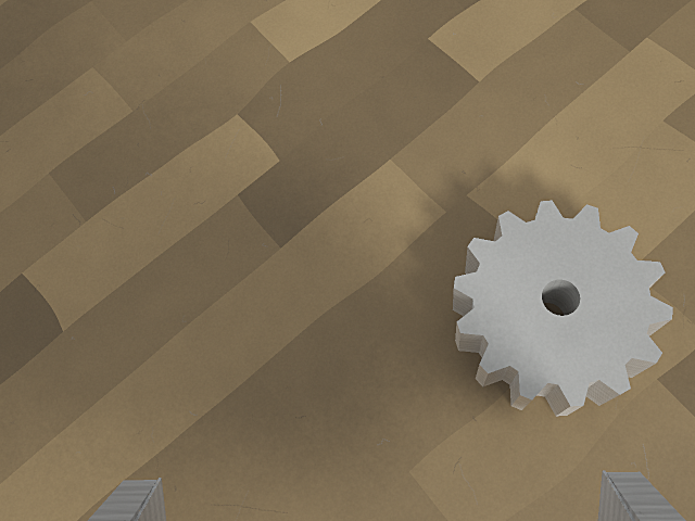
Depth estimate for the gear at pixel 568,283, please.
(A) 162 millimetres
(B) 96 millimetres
(A)
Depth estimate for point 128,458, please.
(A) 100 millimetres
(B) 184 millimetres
(B)
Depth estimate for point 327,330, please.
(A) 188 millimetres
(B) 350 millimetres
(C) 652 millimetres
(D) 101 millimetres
(A)
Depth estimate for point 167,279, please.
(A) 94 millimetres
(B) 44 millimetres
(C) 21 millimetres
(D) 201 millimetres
(D)
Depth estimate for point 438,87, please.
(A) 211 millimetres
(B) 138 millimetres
(A)
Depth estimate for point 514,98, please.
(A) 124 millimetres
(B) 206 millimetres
(B)
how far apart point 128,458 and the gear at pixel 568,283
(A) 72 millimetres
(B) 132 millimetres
(B)
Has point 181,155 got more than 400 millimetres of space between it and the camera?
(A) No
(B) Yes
(A)
